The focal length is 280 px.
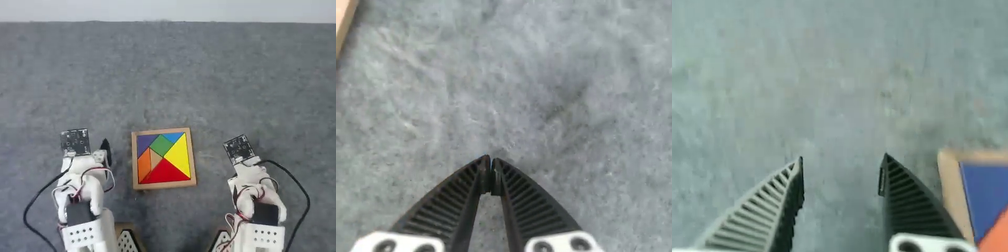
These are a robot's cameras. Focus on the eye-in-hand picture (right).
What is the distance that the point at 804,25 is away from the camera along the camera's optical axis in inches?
9.59

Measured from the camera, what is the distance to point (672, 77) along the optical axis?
21.9cm

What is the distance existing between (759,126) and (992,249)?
6.11 inches

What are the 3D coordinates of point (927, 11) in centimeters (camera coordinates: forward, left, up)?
(24.7, -7.7, 10.1)

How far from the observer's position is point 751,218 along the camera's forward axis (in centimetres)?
8.8

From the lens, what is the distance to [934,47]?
22.6 centimetres

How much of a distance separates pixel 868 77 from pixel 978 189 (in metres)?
0.10

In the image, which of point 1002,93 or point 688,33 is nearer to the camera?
point 1002,93

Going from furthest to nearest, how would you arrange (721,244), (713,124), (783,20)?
(783,20) > (713,124) > (721,244)

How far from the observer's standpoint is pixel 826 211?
167 mm

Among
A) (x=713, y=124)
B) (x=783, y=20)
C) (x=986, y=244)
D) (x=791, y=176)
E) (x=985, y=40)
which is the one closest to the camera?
(x=791, y=176)

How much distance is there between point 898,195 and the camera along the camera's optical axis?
100 mm

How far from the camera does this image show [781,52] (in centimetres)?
22.9

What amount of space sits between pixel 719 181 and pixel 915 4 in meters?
0.22

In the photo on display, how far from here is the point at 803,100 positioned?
20.5 cm

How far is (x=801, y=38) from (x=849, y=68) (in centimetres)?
5.3

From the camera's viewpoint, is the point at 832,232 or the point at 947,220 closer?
the point at 947,220

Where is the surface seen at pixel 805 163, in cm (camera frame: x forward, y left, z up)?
(18.2, 2.2, -2.4)

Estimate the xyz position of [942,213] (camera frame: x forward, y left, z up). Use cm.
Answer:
(9.0, -3.2, -2.7)

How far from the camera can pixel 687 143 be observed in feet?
0.63

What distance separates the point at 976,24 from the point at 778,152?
193mm

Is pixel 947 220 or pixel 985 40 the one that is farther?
pixel 985 40

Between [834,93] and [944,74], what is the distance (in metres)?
0.08
